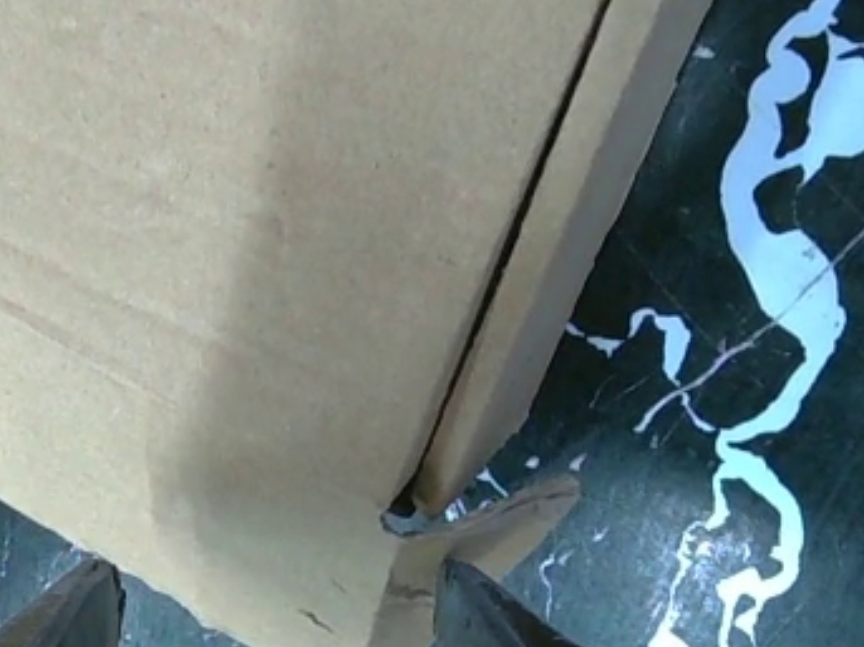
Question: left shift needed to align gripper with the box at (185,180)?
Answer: Yes

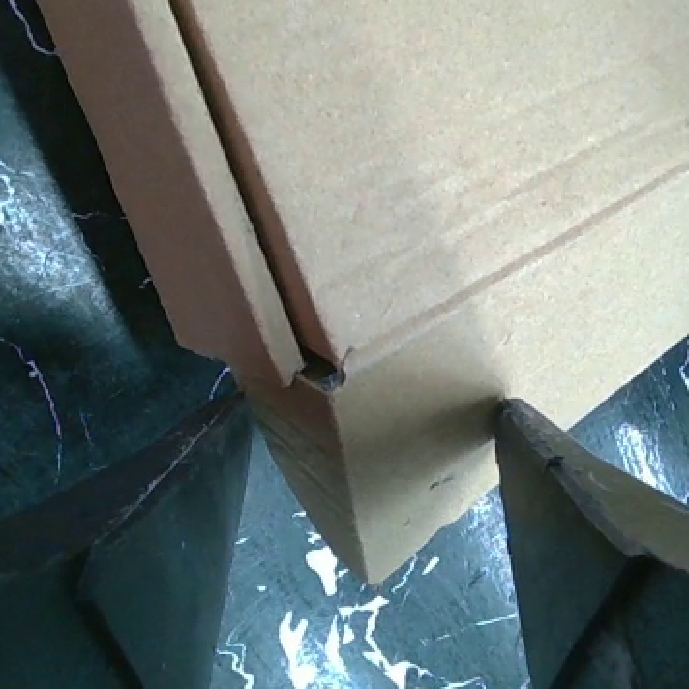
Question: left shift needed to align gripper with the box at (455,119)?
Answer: No

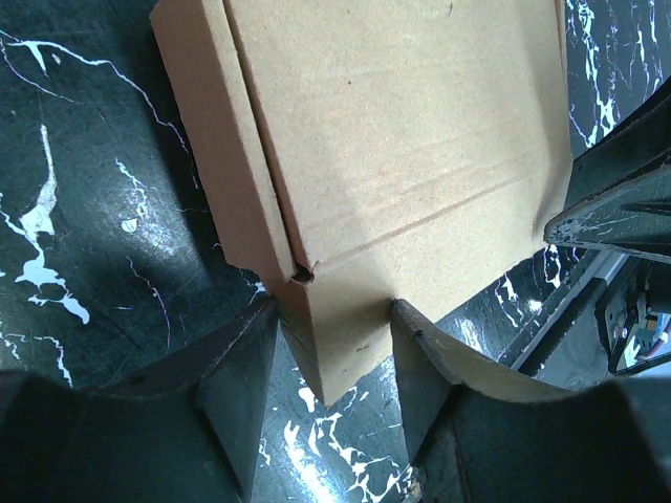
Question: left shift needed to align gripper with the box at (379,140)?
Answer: No

